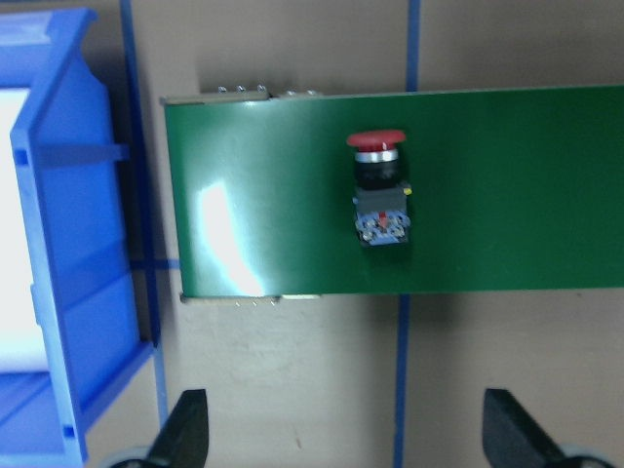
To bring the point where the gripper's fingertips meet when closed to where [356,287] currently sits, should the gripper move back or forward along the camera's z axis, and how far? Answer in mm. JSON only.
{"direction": "forward", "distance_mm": 192}

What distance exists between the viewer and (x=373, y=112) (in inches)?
12.79

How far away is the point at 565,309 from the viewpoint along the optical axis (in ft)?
1.385

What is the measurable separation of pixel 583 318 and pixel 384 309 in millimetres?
186

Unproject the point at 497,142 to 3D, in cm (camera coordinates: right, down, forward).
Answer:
(13.3, -6.8, 32.8)

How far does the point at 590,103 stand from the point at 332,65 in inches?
7.77

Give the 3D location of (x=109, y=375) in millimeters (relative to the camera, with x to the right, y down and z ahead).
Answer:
(-170, 116, 376)

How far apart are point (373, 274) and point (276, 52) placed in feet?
0.668

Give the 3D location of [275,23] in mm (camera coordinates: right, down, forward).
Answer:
(-33, -177, 377)

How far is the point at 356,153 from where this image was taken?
0.328 m

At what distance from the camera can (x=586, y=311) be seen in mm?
422

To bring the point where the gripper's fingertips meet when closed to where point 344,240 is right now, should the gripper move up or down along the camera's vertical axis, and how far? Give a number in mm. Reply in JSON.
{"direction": "up", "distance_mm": 54}

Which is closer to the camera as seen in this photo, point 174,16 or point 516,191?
point 516,191

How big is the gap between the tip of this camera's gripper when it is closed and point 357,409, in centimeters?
31.6

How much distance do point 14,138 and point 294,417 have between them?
0.346 meters

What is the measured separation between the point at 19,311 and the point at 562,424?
0.525m

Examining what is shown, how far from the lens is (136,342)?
0.435 m

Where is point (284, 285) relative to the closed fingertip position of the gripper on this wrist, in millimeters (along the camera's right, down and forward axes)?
(-36, -19, 195)

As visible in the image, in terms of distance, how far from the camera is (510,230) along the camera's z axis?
34.1 cm

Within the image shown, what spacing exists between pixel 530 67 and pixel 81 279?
39.7 centimetres

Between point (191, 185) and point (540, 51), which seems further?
point (540, 51)

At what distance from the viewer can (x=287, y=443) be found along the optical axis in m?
0.464

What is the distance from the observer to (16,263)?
398mm

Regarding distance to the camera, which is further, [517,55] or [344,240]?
[517,55]

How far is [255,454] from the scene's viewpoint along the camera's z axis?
46.8 centimetres
